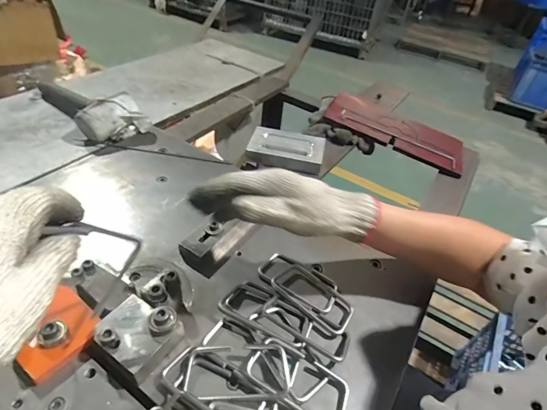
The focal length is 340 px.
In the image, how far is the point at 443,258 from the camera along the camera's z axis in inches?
15.51

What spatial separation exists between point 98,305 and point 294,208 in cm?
24.6

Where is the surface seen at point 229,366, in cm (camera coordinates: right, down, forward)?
(-4.6, 16.9, 35.5)

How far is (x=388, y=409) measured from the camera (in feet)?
1.15

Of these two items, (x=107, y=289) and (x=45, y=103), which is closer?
(x=107, y=289)

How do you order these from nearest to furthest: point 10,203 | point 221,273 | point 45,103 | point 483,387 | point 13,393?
point 10,203 < point 483,387 < point 13,393 < point 221,273 < point 45,103

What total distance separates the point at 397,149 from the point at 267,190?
0.50m

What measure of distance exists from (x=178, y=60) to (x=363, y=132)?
0.63 meters

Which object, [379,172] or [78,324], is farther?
[379,172]

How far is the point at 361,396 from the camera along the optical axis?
352 millimetres

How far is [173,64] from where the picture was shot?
1014 millimetres

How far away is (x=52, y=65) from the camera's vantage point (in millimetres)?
2273

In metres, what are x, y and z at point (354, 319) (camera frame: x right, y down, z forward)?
(0.097, 0.138, 0.409)

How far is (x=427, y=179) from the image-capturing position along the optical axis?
29.81 inches

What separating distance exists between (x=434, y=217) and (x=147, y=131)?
21.72 inches

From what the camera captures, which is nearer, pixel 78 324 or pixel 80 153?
pixel 78 324

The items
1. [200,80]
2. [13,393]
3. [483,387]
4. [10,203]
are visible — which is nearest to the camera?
[10,203]

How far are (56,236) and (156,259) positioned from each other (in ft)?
0.75

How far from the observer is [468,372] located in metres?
1.02

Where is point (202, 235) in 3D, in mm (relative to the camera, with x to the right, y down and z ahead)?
(-97, 42, 467)

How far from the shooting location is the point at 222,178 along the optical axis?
33.2cm

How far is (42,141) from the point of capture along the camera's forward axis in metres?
0.64

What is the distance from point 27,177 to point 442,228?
63.0 cm
